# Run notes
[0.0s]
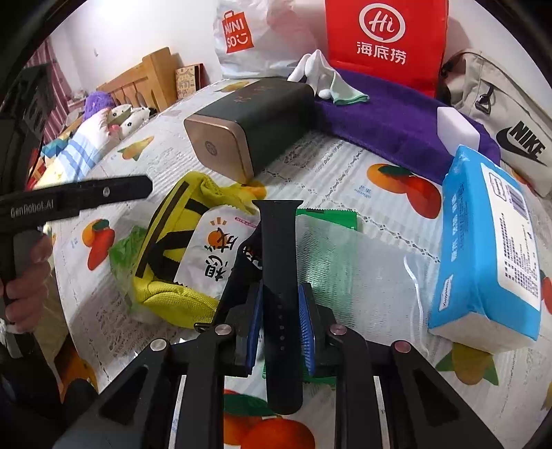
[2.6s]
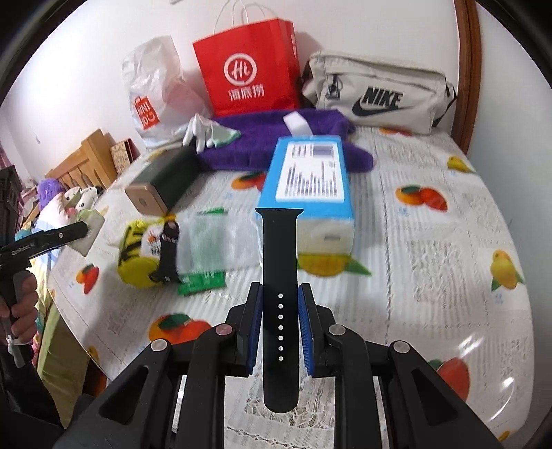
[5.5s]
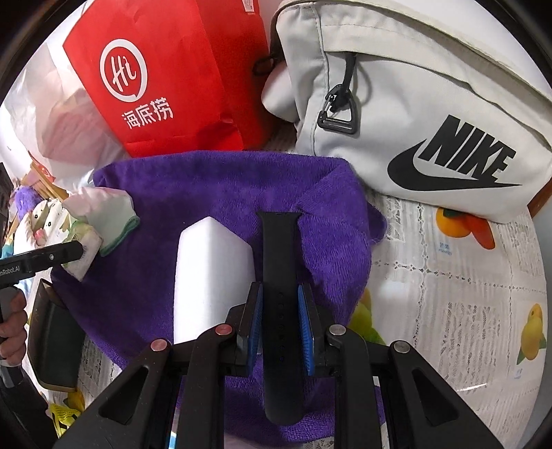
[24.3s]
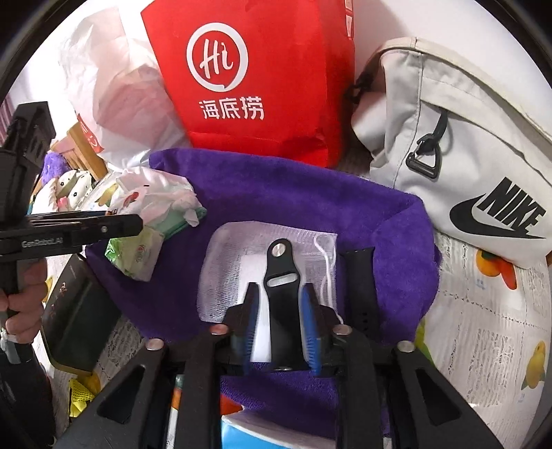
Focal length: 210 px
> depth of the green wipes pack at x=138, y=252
Approximately 176 mm
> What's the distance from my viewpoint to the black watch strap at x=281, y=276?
Approximately 143 mm
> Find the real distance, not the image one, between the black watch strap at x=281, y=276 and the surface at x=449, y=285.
Approximately 165 mm
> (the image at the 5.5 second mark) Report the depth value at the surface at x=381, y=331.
Approximately 129 mm
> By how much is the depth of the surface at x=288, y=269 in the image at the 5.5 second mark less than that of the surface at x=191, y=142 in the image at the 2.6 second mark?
295 mm
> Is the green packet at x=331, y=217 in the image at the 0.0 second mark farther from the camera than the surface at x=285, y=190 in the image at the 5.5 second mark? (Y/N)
N
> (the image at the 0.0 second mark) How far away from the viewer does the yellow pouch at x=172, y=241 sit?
Approximately 118 mm
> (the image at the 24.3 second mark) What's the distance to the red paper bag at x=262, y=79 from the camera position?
Approximately 162 mm
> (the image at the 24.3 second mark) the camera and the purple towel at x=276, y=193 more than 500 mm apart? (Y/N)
N
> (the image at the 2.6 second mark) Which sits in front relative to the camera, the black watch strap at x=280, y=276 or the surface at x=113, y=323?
The black watch strap at x=280, y=276
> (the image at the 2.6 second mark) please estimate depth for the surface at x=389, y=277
Approximately 187 mm
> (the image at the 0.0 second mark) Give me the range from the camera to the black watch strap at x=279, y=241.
Approximately 123 mm
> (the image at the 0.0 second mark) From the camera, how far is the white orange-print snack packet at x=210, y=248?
Approximately 122 mm
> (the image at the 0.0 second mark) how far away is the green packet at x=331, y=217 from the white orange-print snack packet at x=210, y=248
Approximately 89 mm
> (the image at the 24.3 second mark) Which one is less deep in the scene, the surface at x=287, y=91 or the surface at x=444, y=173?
The surface at x=444, y=173
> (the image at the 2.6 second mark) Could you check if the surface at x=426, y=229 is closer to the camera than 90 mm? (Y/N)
N
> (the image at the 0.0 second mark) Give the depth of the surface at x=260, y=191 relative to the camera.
Approximately 190 mm
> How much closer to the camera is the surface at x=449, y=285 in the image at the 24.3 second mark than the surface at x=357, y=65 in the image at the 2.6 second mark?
176 mm
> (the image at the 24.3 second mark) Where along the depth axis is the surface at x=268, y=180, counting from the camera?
Approximately 233 mm
